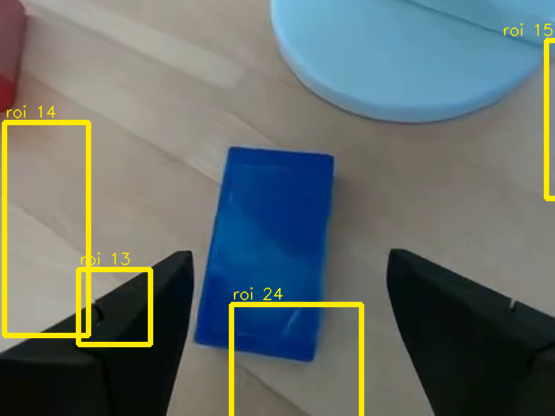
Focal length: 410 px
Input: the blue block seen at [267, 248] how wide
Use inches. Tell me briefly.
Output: The real-world width of the blue block seen at [267, 248] is close to 1.3 in.
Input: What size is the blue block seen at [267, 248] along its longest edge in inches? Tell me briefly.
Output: The longest measurement of the blue block seen at [267, 248] is around 2.4 in.
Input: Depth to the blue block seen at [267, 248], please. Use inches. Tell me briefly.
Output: The range from the camera to the blue block seen at [267, 248] is 4.7 in.
